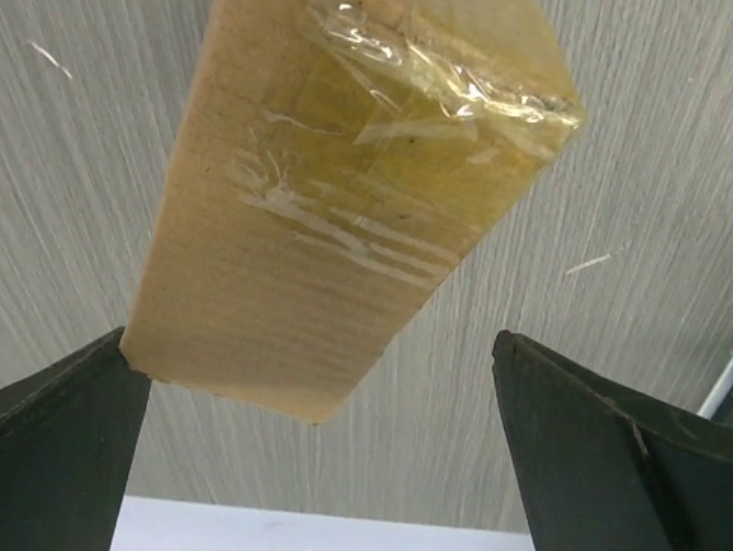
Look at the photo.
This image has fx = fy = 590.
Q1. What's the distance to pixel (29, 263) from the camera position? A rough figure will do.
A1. 359 mm

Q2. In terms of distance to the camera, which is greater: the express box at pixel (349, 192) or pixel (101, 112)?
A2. Pixel (101, 112)

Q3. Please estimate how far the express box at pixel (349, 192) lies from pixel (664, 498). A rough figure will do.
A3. 62 mm

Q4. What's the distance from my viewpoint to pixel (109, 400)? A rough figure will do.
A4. 120 mm

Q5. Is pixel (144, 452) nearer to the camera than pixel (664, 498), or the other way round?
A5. Pixel (664, 498)

